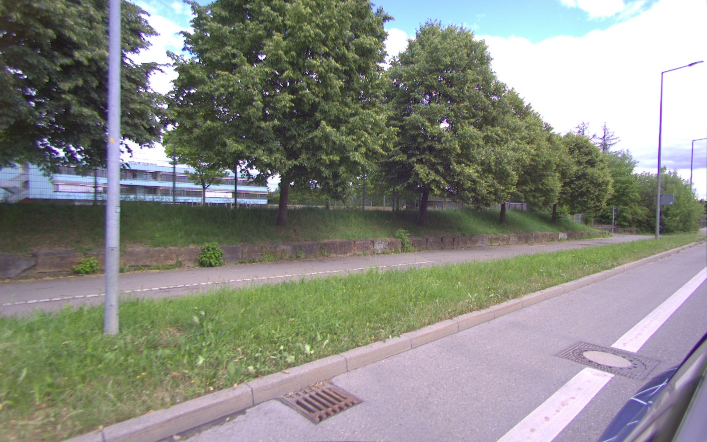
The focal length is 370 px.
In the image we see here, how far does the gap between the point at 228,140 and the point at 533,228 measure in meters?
24.2

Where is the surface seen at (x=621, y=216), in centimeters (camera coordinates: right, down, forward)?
(3090, -4, 4137)

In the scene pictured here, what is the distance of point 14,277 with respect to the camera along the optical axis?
8.64 meters

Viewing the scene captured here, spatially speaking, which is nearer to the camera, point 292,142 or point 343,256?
point 292,142

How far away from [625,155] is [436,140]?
41.5 m

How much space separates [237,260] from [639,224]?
48024 millimetres

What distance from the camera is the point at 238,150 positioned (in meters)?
11.3

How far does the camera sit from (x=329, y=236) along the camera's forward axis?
50.1 feet

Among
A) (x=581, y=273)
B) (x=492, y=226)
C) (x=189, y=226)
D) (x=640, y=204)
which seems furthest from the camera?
(x=640, y=204)

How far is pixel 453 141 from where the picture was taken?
16764mm

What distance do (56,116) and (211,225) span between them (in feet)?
20.5

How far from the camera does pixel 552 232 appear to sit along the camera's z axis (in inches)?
1082

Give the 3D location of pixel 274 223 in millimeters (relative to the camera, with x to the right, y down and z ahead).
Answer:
(-2999, 264, 14733)

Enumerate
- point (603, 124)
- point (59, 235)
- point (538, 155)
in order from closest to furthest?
point (59, 235) < point (538, 155) < point (603, 124)

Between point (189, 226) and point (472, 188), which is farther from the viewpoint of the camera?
point (472, 188)

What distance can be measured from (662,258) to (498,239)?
912cm

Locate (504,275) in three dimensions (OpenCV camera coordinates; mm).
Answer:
(3494, 1266, 8200)

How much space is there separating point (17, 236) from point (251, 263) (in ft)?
20.0

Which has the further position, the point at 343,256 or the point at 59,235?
the point at 343,256

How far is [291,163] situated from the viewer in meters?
11.2

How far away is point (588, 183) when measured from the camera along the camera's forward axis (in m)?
28.5

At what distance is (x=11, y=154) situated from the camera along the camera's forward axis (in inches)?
300

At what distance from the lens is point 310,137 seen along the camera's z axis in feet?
38.9
